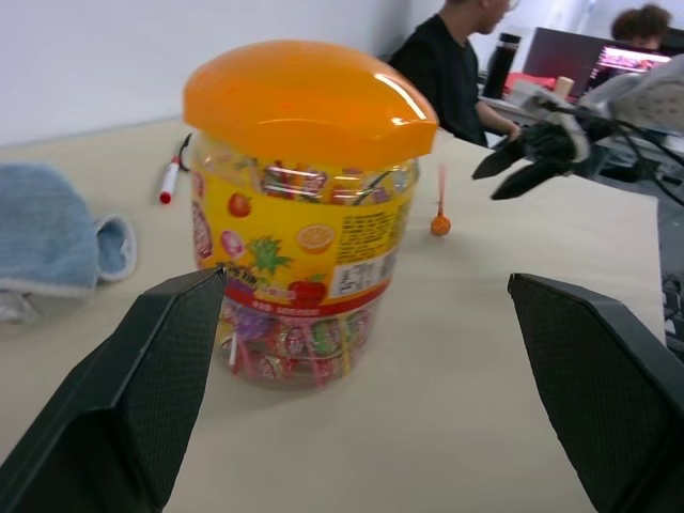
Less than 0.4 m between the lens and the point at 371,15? no
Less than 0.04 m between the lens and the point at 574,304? no
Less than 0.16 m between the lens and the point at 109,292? no
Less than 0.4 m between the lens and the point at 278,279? yes
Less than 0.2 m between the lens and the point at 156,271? no
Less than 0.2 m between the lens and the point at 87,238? no
